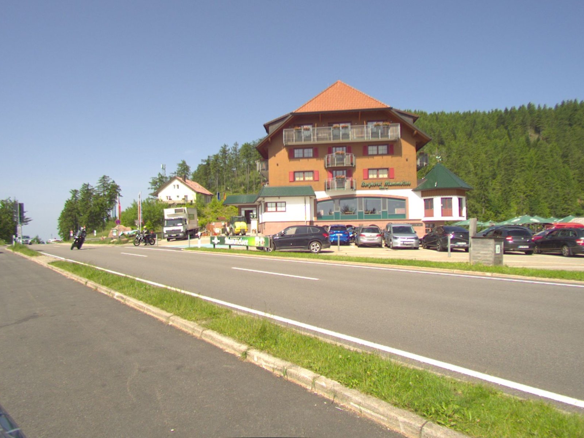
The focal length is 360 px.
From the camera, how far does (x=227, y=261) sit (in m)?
15.5

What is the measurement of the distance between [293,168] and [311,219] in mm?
6668

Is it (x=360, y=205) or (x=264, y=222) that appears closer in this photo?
(x=264, y=222)

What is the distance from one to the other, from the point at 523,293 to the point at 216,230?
46433 millimetres

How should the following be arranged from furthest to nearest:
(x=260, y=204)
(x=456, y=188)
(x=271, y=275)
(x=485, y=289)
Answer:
(x=260, y=204), (x=456, y=188), (x=271, y=275), (x=485, y=289)

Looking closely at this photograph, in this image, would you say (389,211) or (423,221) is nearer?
(423,221)

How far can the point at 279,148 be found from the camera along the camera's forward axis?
1829 inches

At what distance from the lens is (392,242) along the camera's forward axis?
82.1 feet

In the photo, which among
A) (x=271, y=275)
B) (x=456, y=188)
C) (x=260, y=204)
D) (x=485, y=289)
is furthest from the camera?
(x=260, y=204)

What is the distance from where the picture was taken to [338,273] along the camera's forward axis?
425 inches

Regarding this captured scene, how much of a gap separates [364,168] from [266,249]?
2793 cm

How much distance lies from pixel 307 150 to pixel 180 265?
37.4m

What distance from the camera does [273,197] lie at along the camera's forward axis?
145 feet

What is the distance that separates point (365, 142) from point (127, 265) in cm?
3680

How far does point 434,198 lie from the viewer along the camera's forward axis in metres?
43.7

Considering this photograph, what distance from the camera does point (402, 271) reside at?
11244 millimetres

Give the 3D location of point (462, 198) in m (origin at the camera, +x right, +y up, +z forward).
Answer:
(20.25, 2.35, 44.56)

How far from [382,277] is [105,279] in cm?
710

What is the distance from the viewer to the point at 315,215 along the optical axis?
151 ft

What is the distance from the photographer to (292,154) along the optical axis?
46.4 metres

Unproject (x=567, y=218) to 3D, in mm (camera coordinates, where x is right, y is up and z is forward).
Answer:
(32172, 124, 44506)

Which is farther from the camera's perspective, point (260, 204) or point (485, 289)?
point (260, 204)

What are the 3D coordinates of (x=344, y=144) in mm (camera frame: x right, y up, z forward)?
(6577, 9026, 45872)
